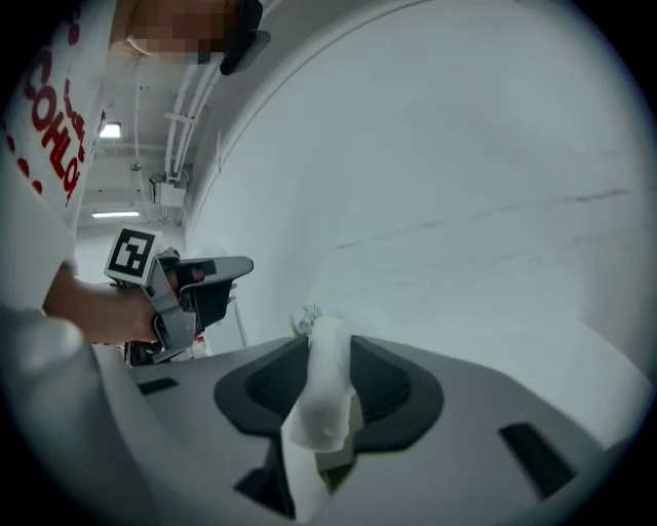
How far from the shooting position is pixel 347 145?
16.05 inches

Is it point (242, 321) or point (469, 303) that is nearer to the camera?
point (469, 303)

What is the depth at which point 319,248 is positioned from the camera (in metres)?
0.517

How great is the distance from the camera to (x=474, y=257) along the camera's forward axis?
0.268m

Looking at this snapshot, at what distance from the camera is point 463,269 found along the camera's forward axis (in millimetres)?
285

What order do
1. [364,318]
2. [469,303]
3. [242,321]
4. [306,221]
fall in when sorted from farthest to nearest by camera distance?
[242,321]
[306,221]
[364,318]
[469,303]

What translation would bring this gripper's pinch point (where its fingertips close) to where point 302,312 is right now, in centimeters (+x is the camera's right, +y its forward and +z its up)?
(-10.6, 49.8, -16.0)

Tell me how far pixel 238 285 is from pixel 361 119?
1094 millimetres

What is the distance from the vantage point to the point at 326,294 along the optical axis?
20.51 inches

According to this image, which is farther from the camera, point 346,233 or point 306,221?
point 306,221

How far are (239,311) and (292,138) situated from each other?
3.669 ft

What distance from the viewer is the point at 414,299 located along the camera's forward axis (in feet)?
1.177

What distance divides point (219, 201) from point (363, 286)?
4.349 feet

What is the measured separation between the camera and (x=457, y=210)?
279 millimetres

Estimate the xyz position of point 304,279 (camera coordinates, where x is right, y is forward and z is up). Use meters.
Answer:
(-0.097, 0.577, -0.075)

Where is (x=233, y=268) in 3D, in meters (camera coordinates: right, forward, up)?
(-0.133, 0.194, -0.012)

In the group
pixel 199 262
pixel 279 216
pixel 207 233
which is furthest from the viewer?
pixel 207 233

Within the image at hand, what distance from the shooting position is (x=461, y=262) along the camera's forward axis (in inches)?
11.31

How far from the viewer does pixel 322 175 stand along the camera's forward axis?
0.473 meters

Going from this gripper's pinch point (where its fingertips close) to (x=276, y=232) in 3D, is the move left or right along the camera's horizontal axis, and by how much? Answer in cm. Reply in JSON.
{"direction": "left", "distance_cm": 22.5}

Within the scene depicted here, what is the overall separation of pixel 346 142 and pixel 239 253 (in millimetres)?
850

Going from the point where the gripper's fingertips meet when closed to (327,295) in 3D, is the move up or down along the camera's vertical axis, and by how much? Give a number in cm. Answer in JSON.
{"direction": "down", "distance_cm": 6.7}

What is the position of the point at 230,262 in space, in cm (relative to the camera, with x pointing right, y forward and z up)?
(-13.8, 19.3, -0.3)

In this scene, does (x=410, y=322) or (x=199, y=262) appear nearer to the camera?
(x=199, y=262)

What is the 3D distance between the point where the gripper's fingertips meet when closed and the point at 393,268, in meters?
0.327

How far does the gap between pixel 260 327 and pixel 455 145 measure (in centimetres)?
113.8

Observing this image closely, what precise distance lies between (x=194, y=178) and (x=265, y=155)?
223.2 centimetres
